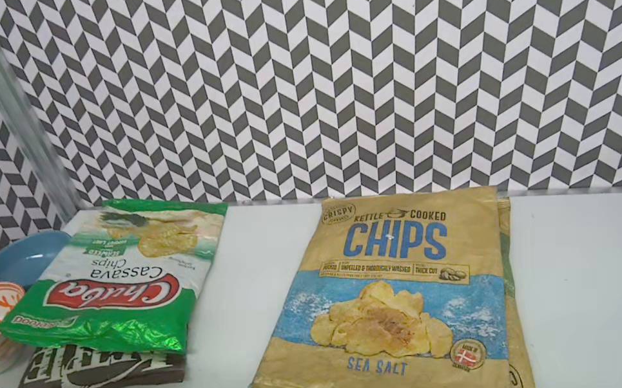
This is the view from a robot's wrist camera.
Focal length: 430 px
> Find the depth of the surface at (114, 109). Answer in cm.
62.5 cm
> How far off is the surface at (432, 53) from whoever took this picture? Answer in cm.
52.6 cm
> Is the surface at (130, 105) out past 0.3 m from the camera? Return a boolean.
true
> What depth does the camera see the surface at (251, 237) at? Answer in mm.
589 mm
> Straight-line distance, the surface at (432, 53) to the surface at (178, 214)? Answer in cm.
39.3 cm
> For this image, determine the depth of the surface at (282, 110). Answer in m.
0.587 m
